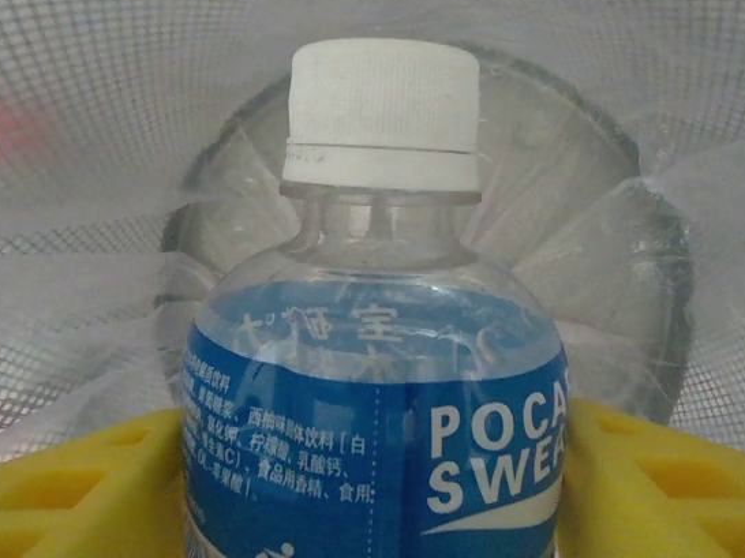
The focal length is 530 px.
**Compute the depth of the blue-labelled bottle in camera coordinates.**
2.4 inches

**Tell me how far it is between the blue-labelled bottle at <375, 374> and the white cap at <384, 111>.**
1.4 inches

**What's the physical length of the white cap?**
1.2 inches

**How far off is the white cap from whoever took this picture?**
3.0 inches

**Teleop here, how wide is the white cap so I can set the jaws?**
0.8 inches

